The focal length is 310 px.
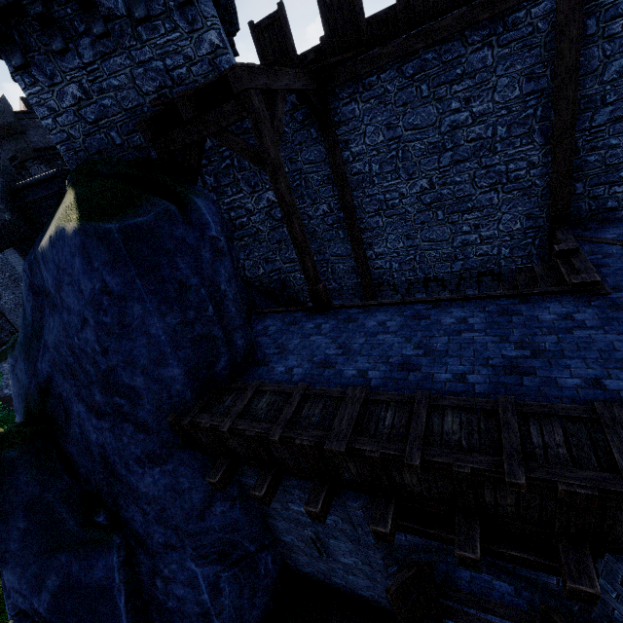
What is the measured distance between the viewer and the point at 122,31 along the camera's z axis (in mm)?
7082

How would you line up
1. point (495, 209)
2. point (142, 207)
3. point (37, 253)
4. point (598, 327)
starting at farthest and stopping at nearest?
point (495, 209) > point (37, 253) > point (142, 207) > point (598, 327)

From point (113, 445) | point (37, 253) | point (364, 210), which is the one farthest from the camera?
point (364, 210)

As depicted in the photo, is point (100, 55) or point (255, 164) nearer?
point (255, 164)

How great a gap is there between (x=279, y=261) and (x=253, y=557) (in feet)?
25.3

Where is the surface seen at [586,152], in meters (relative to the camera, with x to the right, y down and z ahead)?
(6.05, -3.50, 6.85)

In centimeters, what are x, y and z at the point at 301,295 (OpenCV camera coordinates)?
(-34, -53, 1034)

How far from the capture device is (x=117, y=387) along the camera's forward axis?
6.18m

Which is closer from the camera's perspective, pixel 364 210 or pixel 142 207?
pixel 142 207

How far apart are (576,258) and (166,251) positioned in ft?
26.3

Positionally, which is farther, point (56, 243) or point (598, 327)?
point (56, 243)

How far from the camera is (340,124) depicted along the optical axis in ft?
27.7

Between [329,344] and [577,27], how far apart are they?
7.67 m

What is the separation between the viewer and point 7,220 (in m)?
7.83

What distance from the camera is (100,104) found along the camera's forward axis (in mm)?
7617

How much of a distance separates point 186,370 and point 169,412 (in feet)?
3.01

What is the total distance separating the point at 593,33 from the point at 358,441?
8.66m

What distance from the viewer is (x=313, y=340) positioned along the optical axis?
6.71m

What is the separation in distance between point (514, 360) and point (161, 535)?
299 inches

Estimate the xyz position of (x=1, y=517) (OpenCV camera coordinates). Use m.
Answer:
(-6.82, 4.53, 6.85)

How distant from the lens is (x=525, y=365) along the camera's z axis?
4402 mm

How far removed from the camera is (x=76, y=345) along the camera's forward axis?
646cm

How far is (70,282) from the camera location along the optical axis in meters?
6.14
